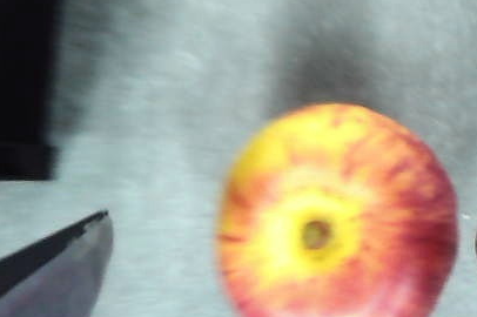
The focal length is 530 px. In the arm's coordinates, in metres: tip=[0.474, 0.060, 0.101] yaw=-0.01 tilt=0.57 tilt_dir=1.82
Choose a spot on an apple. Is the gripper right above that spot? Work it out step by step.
Apple: pixel (335, 233)
Where the gripper would land: (319, 247)
Gap right in the image ≈ 0.004 m
Gap up in the image ≈ 0.004 m
Image right, in the arm's axes = (cos(yaw), sin(yaw)) = (cos(-0.01), sin(-0.01)) = (1.000, -0.010)
Image up, in the arm's axes = (-sin(yaw), cos(yaw)) = (0.010, 1.000)
Move = gap right × image right + gap up × image up = 0.004 × (1.000, -0.010) + 0.004 × (0.010, 1.000) = (0.004, 0.004) m
Goal = tip + move = (0.474, 0.060) + (0.004, 0.004) = (0.478, 0.064) m
Length of the move = √(0.004² + 0.004²) = 0.006 m
Lined up (within 0.02 m)? 0.006 < 0.02, so yes
